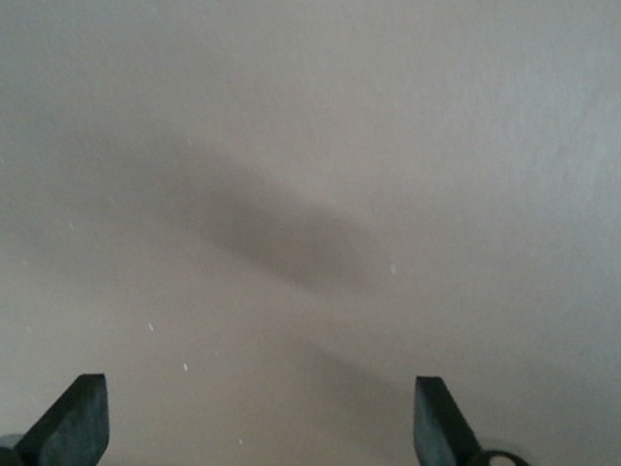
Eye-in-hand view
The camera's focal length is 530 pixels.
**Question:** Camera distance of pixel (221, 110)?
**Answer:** 21.4 centimetres

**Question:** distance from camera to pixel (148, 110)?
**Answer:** 21.6 centimetres

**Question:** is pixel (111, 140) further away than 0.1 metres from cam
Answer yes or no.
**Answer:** yes

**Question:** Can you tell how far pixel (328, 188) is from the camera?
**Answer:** 22.1 centimetres

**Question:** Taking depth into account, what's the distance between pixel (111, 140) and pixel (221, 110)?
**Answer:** 5.0 centimetres

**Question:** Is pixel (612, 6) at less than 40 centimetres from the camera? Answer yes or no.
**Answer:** yes

